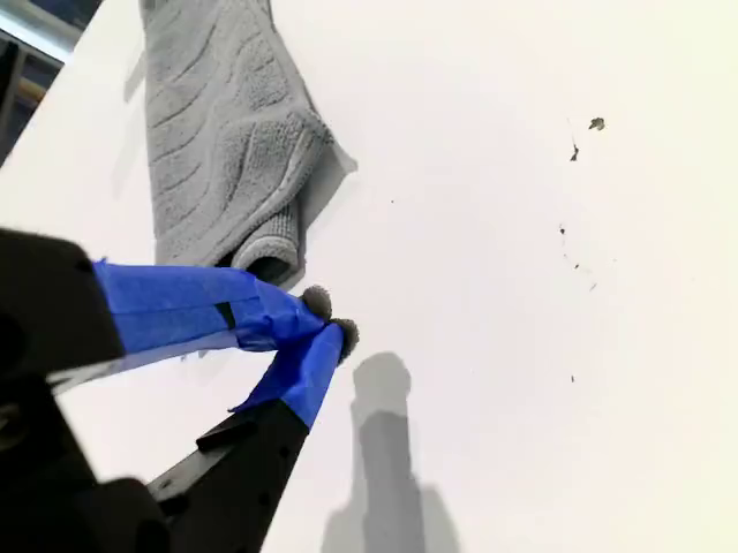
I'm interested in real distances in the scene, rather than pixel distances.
The spot at 378,31 and the spot at 563,463: distance? Reply in plain English.
Answer: Close to 167 mm.
what depth is the spot at 399,403 at
Reply in plain English.
Answer: Around 148 mm.
Is the distance from the camera to the spot at 563,463 greater than the distance to the spot at 167,137?
Answer: No
Which is farther from the spot the photo was taken from, the spot at 152,391 or the spot at 432,233? Reply in plain English.
Answer: The farther one is the spot at 152,391.
Estimate the distance from the camera to the spot at 378,31. Reply in plain English.
Answer: The depth is 203 mm.
Estimate the camera's range to the spot at 479,479. Reply in plain English.
Answer: About 127 mm.
